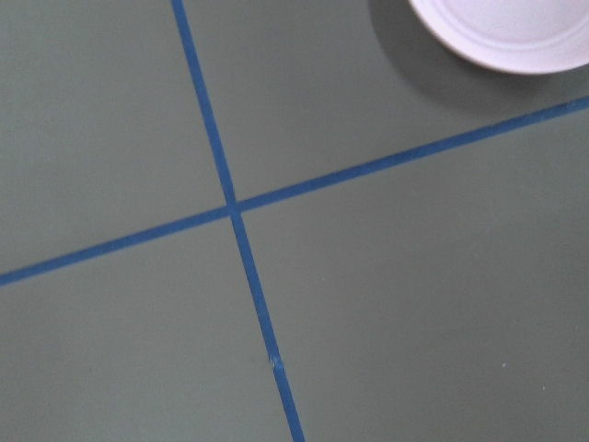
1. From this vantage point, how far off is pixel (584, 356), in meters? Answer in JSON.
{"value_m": 0.365}
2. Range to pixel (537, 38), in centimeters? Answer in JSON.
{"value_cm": 36.6}
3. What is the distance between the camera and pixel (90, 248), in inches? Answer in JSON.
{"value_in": 15.0}
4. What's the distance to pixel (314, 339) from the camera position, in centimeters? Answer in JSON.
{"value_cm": 37.3}
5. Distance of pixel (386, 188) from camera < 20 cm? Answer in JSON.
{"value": false}
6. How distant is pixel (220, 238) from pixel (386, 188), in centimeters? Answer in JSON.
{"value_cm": 15.2}
